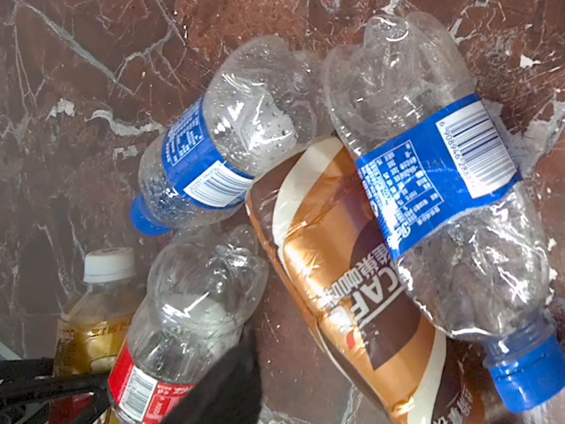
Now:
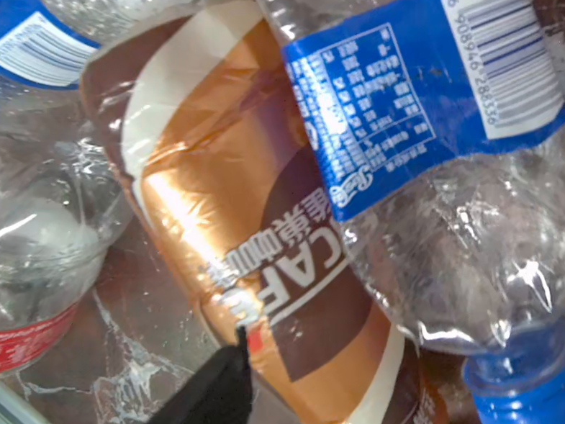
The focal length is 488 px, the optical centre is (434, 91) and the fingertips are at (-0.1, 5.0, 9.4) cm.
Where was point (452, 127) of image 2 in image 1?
[451, 193]
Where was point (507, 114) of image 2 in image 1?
[481, 181]
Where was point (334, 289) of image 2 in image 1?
[396, 304]
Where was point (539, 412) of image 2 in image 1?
[530, 375]
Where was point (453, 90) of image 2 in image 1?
[448, 171]
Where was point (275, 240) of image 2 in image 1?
[358, 274]
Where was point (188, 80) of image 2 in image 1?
[305, 186]
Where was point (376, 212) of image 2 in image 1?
[415, 251]
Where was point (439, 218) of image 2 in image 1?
[453, 253]
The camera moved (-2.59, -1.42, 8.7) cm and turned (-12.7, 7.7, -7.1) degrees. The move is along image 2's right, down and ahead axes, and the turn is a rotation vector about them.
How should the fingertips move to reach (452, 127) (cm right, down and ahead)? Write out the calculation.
Same point in image 1: (451, 193)
Lens distortion: small
With the camera's turn undone = (451, 193) rotated by (12.7, -7.7, 7.1) degrees = (380, 81)
Disparity in x = 380 - 452 = -72 px
Pixels from centre = 380 - 434 = -54 px
Depth = (focal length * move right - pixels from centre * move ahead) / disparity = (488 * (-2.59) - (-54) * 8.7) / (-72) = (-1263.92 - (-469.8)) / (-72) = -794.12 / (-72) = 11.0 cm
Right of the camera = (x - centre x) * depth / focal length = (452 - 434) * 11.0 / 488 = 0.4 cm
Down from the camera = (y - centre y) * depth / focal length = (127 - 91) * 11.0 / 488 = 0.8 cm
From the fingertips = (right, down, depth) - fingertips = (0.4, 0.8, 11.0) - (-0.1, 5.0, 9.4) = (0.5, -4.2, 1.6) cm
Between the fingers? no
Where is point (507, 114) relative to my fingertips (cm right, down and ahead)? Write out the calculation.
Same point in image 1: (481, 181)
Lens distortion: small
With the camera's turn undone = (481, 181) rotated by (12.7, -7.7, 7.1) degrees = (410, 73)
Disparity in x = 410 - 507 = -97 px
Pixels from centre = 410 - 434 = -24 px
Depth = (focal length * move right - pixels from centre * move ahead) / disparity = (488 * (-2.59) - (-24) * 8.7) / (-97) = (-1263.92 - (-208.8)) / (-97) = -1055.12 / (-97) = 10.9 cm
Right of the camera = (x - centre x) * depth / focal length = (507 - 434) * 10.9 / 488 = 1.6 cm
Down from the camera = (y - centre y) * depth / focal length = (114 - 91) * 10.9 / 488 = 0.5 cm
From the fingertips = (right, down, depth) - fingertips = (1.6, 0.5, 10.9) - (-0.1, 5.0, 9.4) = (1.7, -4.5, 1.5) cm
Between the fingers? no
